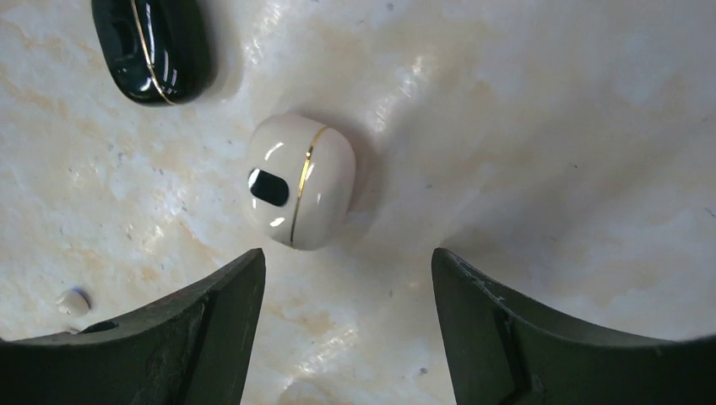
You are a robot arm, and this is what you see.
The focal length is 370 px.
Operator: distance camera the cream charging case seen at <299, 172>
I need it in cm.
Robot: 13.4 cm.
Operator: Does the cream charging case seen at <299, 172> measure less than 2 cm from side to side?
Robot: No.
